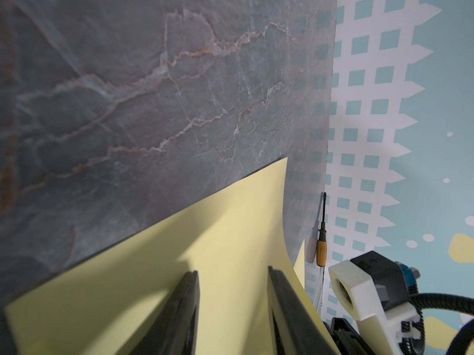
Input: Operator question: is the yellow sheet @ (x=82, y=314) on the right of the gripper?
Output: No.
